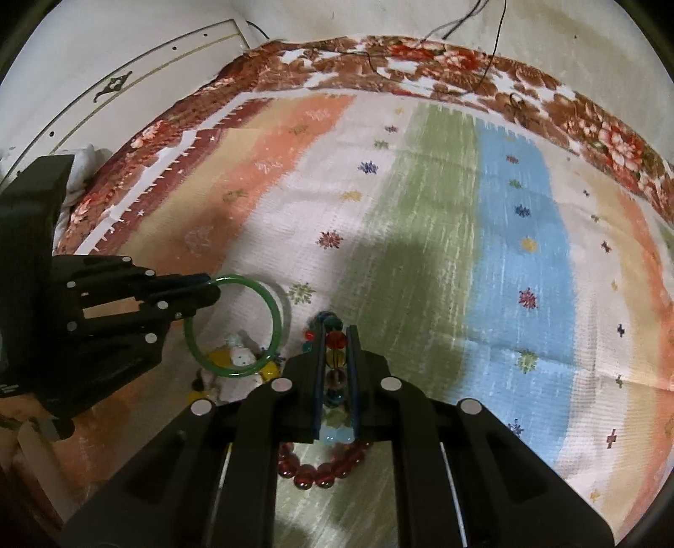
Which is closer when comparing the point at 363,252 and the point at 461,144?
the point at 363,252

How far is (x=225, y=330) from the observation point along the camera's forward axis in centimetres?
19.3

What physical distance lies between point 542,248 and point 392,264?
0.17 m

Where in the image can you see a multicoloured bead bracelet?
(336, 339)

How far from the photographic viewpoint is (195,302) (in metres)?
0.15

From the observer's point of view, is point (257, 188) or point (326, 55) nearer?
point (257, 188)

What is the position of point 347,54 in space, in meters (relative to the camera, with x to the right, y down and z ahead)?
(0.029, -0.628, 0.546)

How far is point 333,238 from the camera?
0.23m

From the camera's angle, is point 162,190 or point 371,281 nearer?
point 371,281

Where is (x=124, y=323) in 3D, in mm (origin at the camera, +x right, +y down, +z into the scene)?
(-114, 27, 102)

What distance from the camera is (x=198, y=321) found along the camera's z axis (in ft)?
0.65

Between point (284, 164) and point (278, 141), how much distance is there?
67 mm

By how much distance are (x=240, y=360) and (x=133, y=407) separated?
0.402 ft

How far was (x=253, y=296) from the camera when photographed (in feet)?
0.68

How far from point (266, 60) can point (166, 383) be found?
0.88 metres

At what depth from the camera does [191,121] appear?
1.463 ft

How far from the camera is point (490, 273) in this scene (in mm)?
199

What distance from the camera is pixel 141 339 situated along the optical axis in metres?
0.10
